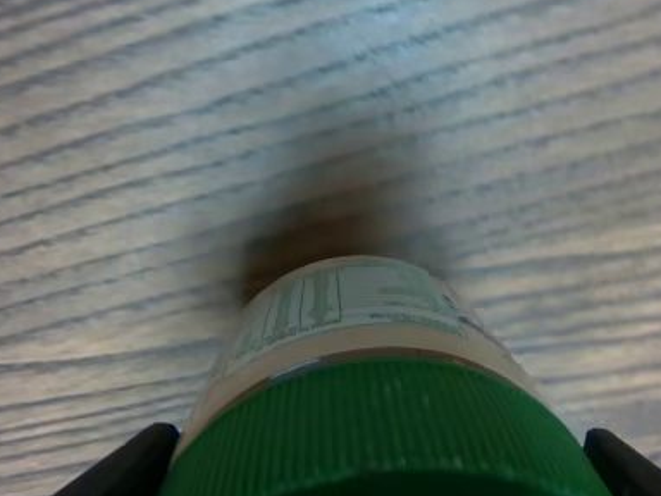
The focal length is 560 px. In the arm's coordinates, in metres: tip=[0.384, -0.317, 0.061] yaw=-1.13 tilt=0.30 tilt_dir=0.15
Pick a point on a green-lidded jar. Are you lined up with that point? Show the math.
Green-lidded jar: at (379, 455)
Where the gripper would land: (352, 341)
Offset right in the picture ~ -0.001 m
Offset up in the picture ~ 0.019 m (measured in the arm's xy plane; from this camera angle, the point appears below the landing spot)
Picture right, in the arm's axes = (cos(yaw), sin(yaw)) = (cos(-1.13), sin(-1.13)) = (0.427, -0.904)
Picture up, in the arm's axes = (-sin(yaw), cos(yaw)) = (0.904, 0.427)
Move = offset right * picture right + offset up * picture up = -0.001 * (0.427, -0.904) + 0.019 * (0.904, 0.427) = (0.017, 0.009) m
Target = tip + move = (0.384, -0.317) + (0.017, 0.009) = (0.401, -0.308) m
Length of the move = sqrt(0.017**2 + 0.009**2) = 0.019 m
Lined up (within 0.02 m)? 0.019 < 0.02, so yes
